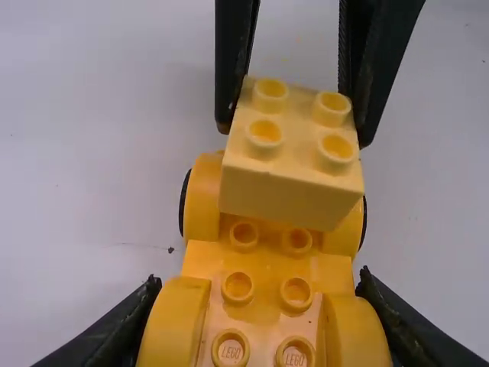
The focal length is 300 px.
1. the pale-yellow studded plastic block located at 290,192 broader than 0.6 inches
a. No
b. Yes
b.
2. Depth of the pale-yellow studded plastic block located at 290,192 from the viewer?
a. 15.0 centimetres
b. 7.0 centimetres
b.
